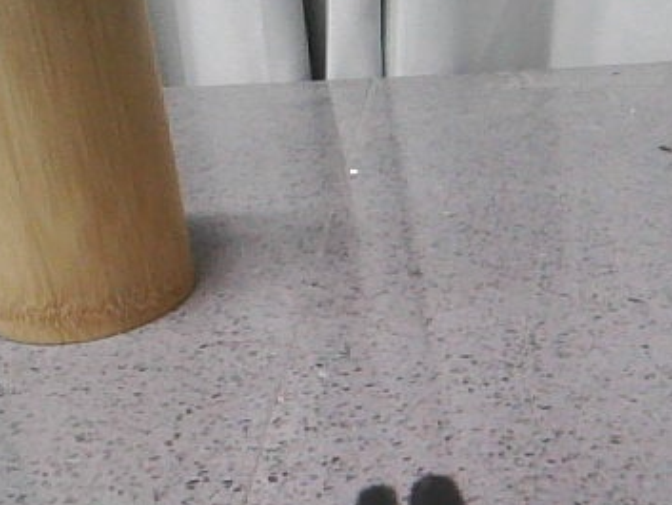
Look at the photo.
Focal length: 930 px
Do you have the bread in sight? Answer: nope
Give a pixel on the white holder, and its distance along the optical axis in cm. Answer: I don't see any white holder in this image.
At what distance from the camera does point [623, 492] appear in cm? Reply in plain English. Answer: Relative to the camera, point [623, 492] sits at a depth of 23.8cm.
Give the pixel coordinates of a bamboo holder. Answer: [39, 136]
